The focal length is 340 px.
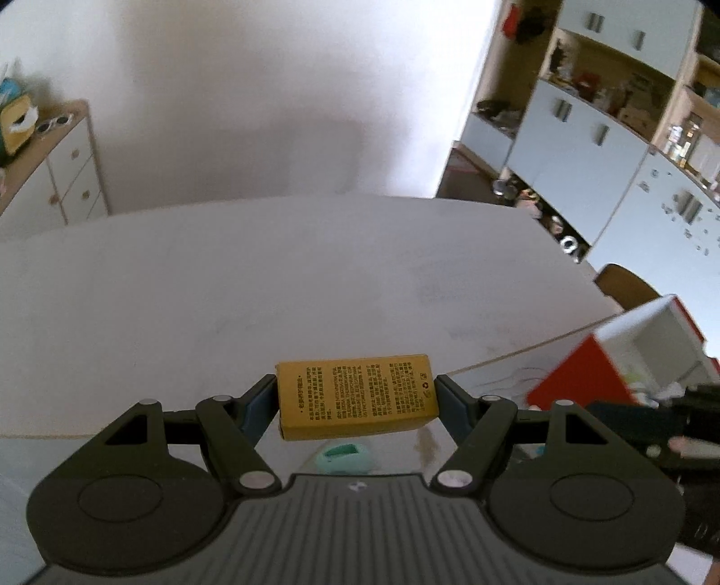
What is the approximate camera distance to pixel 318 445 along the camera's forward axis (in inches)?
9.46

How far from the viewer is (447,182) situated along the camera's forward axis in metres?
2.285

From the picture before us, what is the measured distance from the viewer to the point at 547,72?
170.8 cm

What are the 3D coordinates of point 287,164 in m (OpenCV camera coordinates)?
(-0.229, -0.443, 1.031)

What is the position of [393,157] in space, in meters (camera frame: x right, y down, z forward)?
(0.131, -0.513, 1.140)

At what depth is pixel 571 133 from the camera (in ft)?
5.462

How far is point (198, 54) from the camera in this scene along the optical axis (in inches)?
25.73

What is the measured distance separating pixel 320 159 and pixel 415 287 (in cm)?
83.9

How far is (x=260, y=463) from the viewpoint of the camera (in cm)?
6.6

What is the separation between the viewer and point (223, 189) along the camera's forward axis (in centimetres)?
101.1

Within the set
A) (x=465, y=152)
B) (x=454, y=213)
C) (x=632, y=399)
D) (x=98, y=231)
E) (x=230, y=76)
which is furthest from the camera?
(x=465, y=152)

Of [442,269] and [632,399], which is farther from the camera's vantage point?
[442,269]

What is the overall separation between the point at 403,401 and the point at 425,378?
0.045 feet

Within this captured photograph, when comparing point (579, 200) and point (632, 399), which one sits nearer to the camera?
point (632, 399)

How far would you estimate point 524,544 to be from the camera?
0.040m

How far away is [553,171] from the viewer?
6.195 ft

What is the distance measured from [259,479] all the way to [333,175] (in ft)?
3.814

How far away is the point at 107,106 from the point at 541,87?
8.157ft

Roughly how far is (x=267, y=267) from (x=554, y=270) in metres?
0.420

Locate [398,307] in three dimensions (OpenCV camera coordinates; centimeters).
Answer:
(4.2, 0.8, 35.0)

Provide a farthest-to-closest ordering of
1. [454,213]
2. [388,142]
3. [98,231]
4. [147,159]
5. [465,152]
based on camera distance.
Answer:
1. [465,152]
2. [388,142]
3. [147,159]
4. [454,213]
5. [98,231]

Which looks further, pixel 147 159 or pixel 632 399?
pixel 147 159

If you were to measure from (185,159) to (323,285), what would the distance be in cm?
83.7
